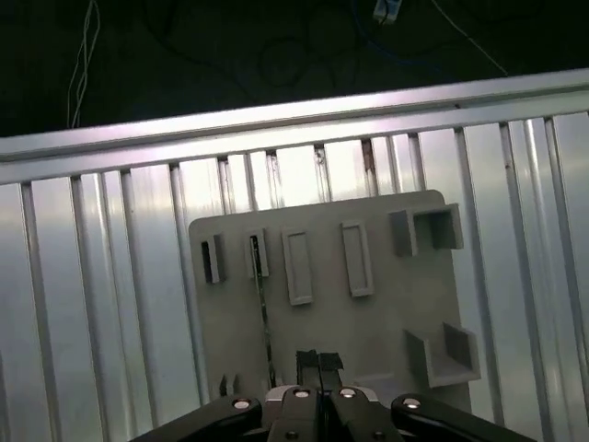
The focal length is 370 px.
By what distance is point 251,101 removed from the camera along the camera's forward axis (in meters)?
1.137

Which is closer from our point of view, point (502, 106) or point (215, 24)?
point (502, 106)

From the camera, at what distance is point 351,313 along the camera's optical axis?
29.0 cm

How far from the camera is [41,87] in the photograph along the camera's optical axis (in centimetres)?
111.3

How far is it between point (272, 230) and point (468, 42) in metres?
1.219

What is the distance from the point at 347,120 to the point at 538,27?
4.235 ft

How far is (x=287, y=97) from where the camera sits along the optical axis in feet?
3.750

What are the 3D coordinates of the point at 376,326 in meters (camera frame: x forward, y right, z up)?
(0.291, 0.067, -0.080)

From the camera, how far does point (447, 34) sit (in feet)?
3.836

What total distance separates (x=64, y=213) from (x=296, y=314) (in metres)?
0.204

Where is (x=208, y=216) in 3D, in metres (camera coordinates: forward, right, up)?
(0.291, -0.067, 0.008)

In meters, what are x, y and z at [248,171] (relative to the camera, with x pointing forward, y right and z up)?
(0.301, -0.036, 0.045)

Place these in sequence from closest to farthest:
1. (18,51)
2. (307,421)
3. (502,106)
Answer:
(307,421) < (502,106) < (18,51)

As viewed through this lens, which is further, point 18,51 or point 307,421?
point 18,51

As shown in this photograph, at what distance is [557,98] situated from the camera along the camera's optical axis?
310mm

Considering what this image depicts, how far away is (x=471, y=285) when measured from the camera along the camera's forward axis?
0.993 feet

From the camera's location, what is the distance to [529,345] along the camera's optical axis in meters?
0.304

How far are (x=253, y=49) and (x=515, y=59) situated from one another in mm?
856

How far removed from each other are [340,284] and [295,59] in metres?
1.030

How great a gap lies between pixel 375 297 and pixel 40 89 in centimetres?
127.1

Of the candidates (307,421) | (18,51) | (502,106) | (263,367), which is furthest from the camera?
(18,51)

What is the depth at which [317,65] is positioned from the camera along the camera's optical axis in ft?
3.768
